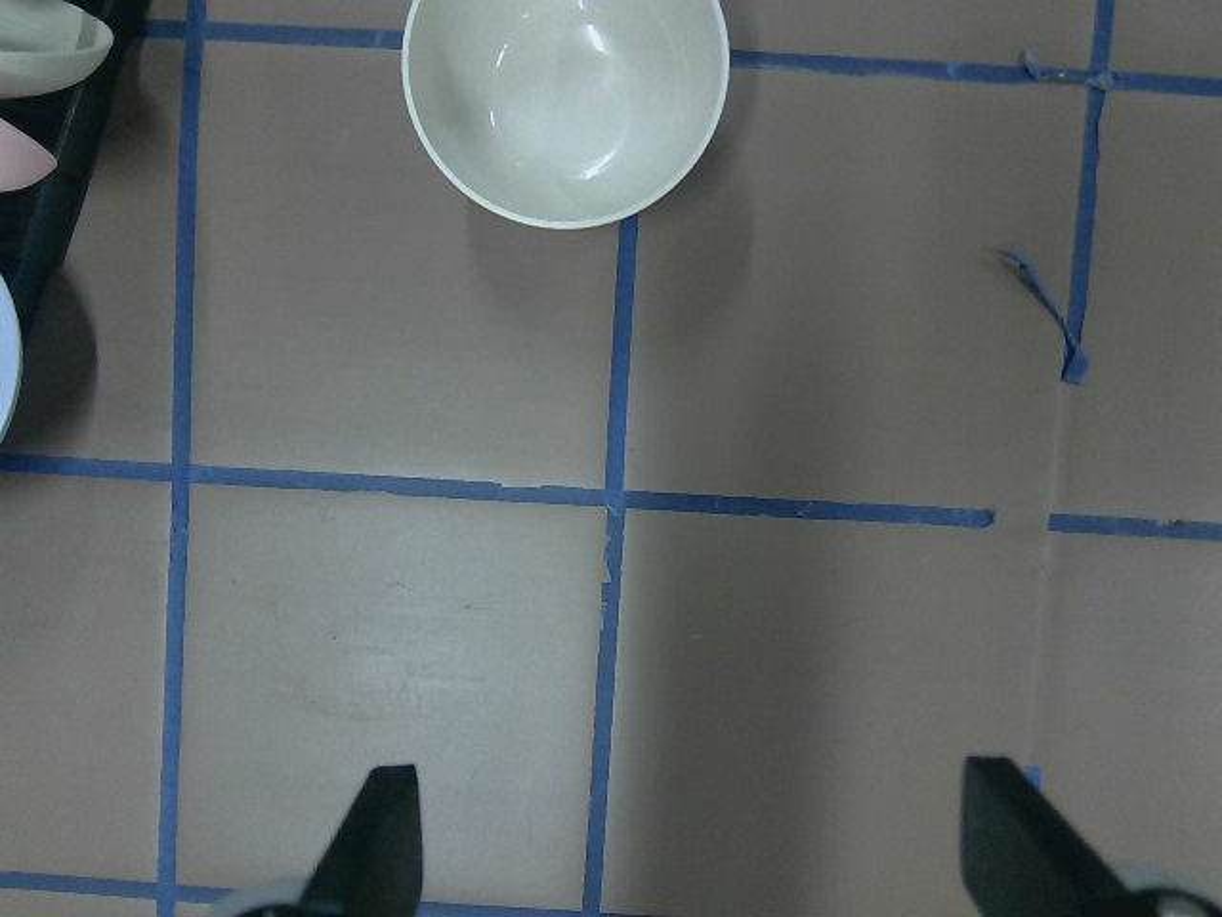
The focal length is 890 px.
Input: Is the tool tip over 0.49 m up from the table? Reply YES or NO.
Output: NO
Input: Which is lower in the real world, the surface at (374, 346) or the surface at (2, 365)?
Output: the surface at (374, 346)
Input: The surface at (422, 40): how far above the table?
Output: 0.064 m
